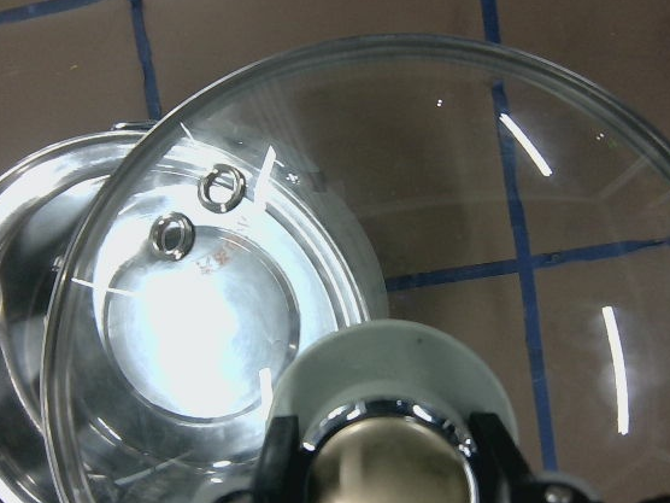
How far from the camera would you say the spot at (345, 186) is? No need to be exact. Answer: approx. 382 mm
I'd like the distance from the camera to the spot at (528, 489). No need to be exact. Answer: approx. 116 mm
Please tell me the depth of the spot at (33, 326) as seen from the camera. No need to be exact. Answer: approx. 329 mm
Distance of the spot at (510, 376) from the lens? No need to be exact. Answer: approx. 398 mm
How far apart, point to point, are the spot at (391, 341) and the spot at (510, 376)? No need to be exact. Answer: approx. 272 mm
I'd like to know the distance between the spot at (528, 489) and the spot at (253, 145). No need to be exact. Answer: approx. 161 mm
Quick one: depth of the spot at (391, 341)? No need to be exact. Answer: approx. 157 mm
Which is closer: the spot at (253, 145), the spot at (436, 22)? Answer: the spot at (253, 145)
